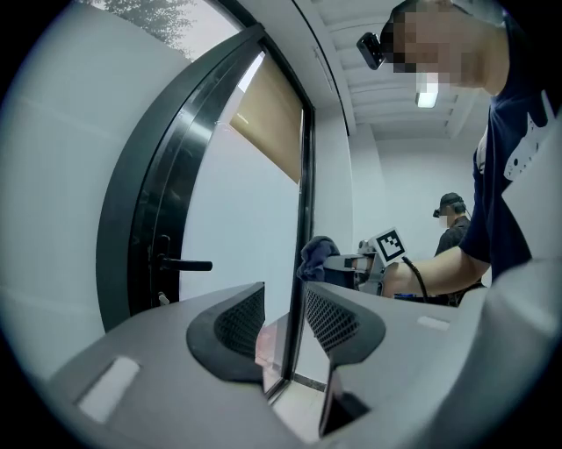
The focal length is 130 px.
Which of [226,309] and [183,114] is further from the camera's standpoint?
[183,114]

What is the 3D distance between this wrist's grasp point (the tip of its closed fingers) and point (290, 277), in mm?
729

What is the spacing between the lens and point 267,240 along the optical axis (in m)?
0.593

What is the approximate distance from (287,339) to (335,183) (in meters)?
1.187

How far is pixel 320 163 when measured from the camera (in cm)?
100.8

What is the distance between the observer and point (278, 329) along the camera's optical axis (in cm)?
69.1

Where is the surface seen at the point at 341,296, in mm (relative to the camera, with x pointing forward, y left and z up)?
(77, -40, -50)

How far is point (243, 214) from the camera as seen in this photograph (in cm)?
47.1

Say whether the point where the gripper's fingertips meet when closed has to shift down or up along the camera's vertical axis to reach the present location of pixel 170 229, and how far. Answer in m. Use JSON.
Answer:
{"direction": "up", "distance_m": 0.037}

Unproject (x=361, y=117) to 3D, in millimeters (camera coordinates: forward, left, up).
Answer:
(1289, -1024, 1350)

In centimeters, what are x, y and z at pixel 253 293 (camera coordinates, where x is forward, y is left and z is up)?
(9.4, 2.2, -5.5)

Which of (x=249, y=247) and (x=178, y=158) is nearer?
(x=178, y=158)

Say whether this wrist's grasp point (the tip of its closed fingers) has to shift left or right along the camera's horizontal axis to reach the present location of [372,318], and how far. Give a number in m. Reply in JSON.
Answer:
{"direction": "right", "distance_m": 0.040}

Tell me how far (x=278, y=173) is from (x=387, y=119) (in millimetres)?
1863

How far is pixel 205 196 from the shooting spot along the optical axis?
345 mm

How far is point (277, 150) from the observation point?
2.069 ft

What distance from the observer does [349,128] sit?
4.495ft

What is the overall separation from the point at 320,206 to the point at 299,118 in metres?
0.724

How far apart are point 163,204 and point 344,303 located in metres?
0.353

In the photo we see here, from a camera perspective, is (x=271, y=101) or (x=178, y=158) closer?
(x=178, y=158)

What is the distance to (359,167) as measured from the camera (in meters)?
1.360

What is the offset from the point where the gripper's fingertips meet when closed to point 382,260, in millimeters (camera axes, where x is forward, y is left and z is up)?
(106, -187, -22)

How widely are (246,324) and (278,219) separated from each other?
1.946 ft

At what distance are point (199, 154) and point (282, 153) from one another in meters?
0.476

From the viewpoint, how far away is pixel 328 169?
97.4cm

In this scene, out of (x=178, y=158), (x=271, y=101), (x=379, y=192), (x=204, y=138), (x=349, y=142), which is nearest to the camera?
(x=178, y=158)

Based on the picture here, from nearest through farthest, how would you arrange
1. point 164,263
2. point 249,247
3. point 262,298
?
point 262,298 → point 164,263 → point 249,247
